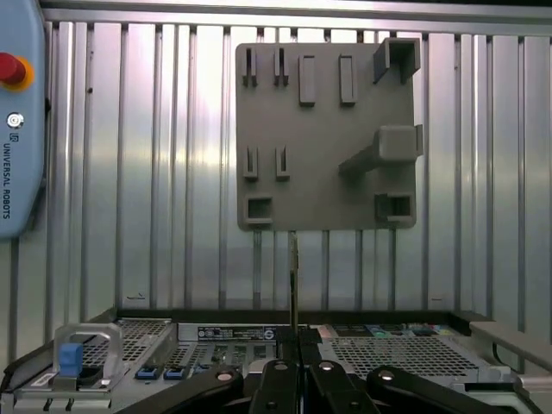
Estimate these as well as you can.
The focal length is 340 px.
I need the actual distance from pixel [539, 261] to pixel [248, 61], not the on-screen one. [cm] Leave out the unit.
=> 41.6
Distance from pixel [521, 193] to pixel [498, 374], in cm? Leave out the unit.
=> 25.3
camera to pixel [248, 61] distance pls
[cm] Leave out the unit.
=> 38.1
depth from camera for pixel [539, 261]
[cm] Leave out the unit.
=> 40.6
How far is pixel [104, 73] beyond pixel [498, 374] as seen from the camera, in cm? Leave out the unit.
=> 14.9
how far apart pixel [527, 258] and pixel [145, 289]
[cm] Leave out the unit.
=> 45.3
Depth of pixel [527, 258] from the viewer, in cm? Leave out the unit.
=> 40.6
